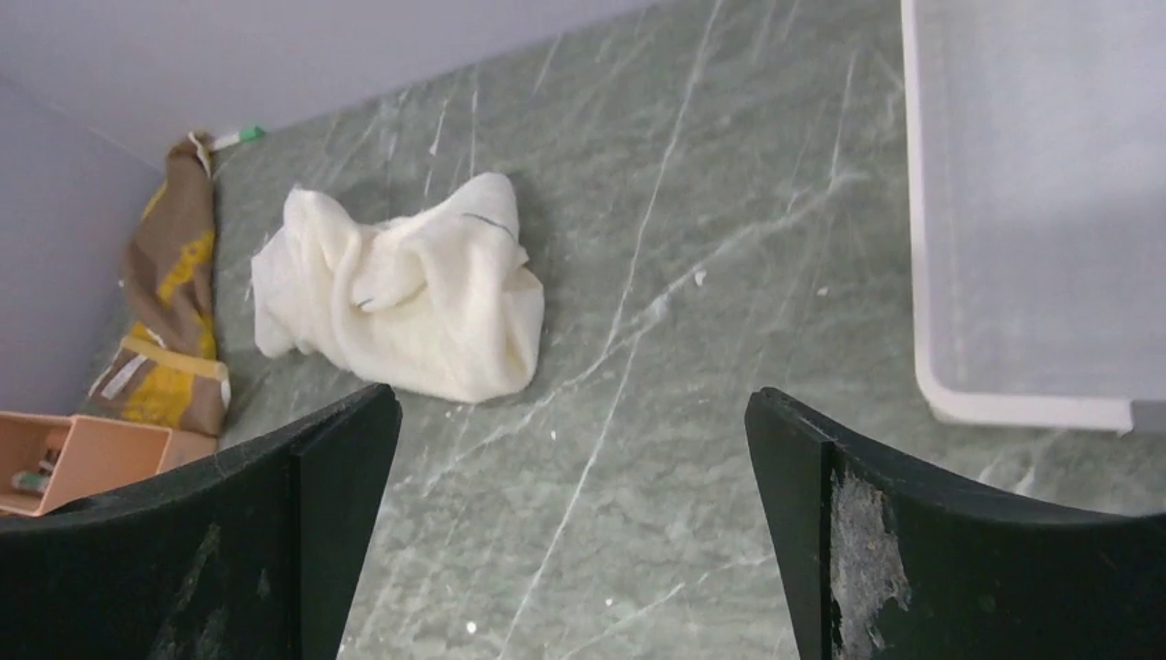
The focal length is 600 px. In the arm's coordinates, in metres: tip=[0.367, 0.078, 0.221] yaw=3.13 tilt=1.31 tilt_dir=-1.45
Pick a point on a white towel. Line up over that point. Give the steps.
White towel: at (406, 296)
Going straight down, the gripper lands at: (755, 502)
Error right in the picture: about -0.240 m
Error up in the picture: about 0.159 m
Picture right, in the arm's axes = (cos(yaw), sin(yaw)) = (cos(3.13), sin(3.13)) = (-1.000, 0.012)
Picture up, in the arm's axes = (-sin(yaw), cos(yaw)) = (-0.012, -1.000)
Move = error right * picture right + error up * picture up = -0.240 * (-1.000, 0.012) + 0.159 * (-0.012, -1.000) = (0.238, -0.162) m
Goal = tip + move = (0.367, 0.078) + (0.238, -0.162) = (0.605, -0.084) m
Length of the move = sqrt(0.238^2 + (-0.162)^2) = 0.288 m
Lined up to begin with (within 0.02 m)? 0.288 >= 0.02, so no
